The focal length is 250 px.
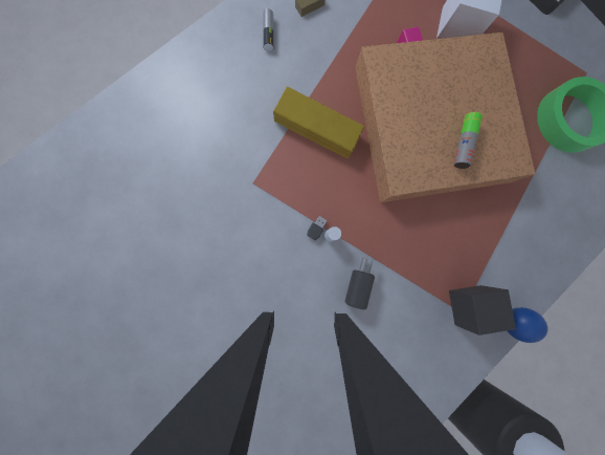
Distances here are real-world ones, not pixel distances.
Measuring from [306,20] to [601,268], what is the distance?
1700 mm

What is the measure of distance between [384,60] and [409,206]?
187 millimetres

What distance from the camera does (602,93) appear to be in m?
0.354

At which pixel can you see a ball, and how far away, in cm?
[529, 325], 29.8 cm

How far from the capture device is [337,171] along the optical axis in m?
0.346

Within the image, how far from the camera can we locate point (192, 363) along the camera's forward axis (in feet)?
1.020

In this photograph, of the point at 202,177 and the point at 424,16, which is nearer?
the point at 202,177

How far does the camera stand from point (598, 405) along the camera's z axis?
1.105m

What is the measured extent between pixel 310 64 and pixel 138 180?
27.9cm

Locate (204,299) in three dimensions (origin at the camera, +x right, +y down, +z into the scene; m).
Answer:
(-0.123, 0.091, 0.320)

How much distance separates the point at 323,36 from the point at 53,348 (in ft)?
1.749

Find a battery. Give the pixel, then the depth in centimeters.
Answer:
(468, 141), 30.1 centimeters

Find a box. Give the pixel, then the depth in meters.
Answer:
[432,113], 0.321 meters

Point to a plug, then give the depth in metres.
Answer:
[360, 286], 0.304 metres

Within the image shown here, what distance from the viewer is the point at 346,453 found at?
308 mm

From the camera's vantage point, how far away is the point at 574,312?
45.15 inches

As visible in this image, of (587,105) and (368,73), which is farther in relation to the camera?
(587,105)

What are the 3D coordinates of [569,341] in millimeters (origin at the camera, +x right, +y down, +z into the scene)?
(1230, 523, 1131)

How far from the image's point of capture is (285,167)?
0.343 m

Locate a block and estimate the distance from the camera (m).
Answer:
[317, 123], 0.323 m

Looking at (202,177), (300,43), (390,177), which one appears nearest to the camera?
(390,177)

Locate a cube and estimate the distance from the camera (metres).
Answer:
[483, 309], 0.288 metres

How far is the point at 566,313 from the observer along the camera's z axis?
114.5cm
